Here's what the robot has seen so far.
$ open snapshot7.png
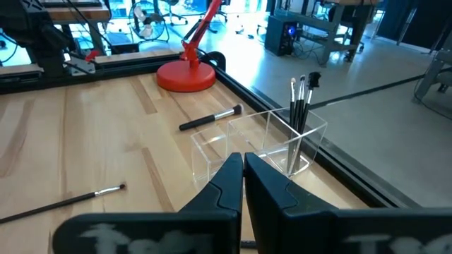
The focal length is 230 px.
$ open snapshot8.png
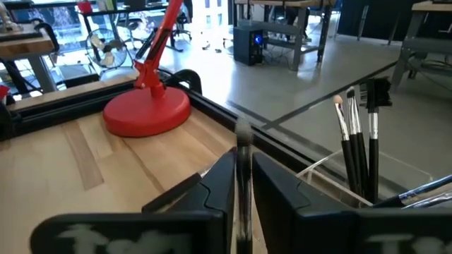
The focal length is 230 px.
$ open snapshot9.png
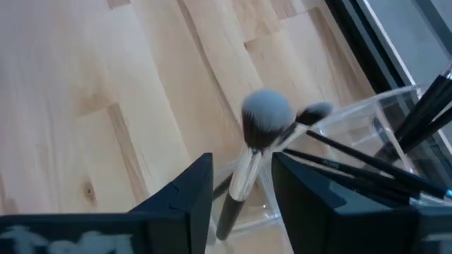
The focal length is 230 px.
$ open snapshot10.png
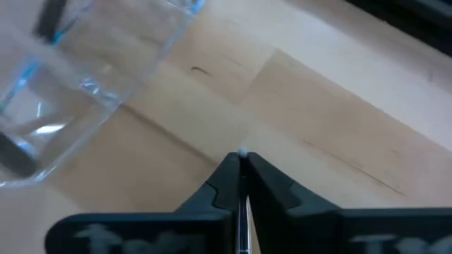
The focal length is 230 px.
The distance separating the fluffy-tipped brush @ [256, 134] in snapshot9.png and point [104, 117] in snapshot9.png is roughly 0.6 feet.
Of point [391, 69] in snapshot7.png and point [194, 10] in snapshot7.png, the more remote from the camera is point [194, 10] in snapshot7.png.
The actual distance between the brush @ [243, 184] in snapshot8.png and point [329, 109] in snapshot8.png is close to 7.4 feet.
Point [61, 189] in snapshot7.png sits 1.0 feet from the camera.
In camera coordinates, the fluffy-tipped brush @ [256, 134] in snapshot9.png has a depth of 0.3 feet.
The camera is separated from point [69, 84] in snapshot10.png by 0.4 feet.
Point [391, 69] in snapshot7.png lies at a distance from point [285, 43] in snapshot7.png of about 5.0 feet.
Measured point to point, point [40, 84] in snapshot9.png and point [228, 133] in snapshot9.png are 0.6 feet apart.
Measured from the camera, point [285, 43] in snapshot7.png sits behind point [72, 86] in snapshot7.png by 9.1 feet.
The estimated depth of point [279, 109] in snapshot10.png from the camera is 0.4 feet.
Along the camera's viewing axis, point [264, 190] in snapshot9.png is 0.7 feet out.
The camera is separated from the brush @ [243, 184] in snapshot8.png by 0.3 feet.
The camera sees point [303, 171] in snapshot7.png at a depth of 1.1 feet.
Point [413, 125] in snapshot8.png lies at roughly 6.1 feet from the camera.
